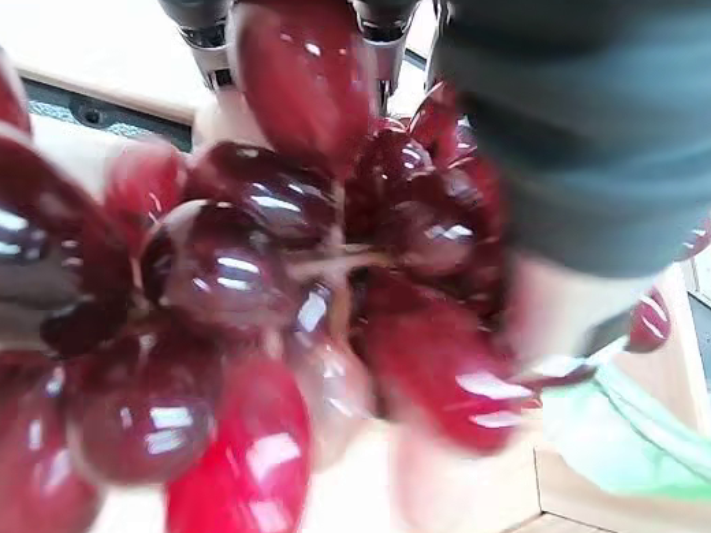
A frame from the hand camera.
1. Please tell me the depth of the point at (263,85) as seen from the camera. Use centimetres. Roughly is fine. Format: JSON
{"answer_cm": 7}
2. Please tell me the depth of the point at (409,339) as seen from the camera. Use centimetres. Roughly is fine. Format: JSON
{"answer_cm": 8}
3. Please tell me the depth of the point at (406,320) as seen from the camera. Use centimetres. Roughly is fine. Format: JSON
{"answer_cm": 8}
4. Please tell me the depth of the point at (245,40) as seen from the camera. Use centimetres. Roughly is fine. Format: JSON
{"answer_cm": 7}
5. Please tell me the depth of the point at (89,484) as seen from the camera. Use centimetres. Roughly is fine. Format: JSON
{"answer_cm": 6}
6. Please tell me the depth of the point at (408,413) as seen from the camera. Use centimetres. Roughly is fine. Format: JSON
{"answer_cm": 8}
